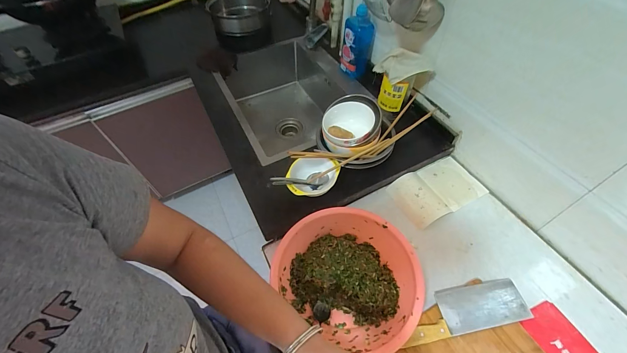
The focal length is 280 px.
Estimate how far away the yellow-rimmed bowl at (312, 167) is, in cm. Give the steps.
Opposite edges: (285, 177), (337, 177)
Physical span ≈ 13.2 cm
Apparent span = 337 - 285 = 52 px
Distance from the camera = focal length * physical span / apparent span = 280 * 13.2 / 52 = 71.1 cm
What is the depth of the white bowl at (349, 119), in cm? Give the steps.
Opposite edges: (321, 120), (381, 120)
Physical span ≈ 15.6 cm
Apparent span = 381 - 321 = 60 px
Distance from the camera = focal length * physical span / apparent span = 280 * 15.6 / 60 = 72.8 cm
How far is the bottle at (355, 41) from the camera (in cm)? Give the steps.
Opposite edges: (363, 2), (352, 78)
Physical span ≈ 25.5 cm
Apparent span = sqrt((363 - 352)^2 + (78 - 2)^2) = 77 px
Distance from the camera = focal length * physical span / apparent span = 280 * 25.5 / 77 = 92.7 cm
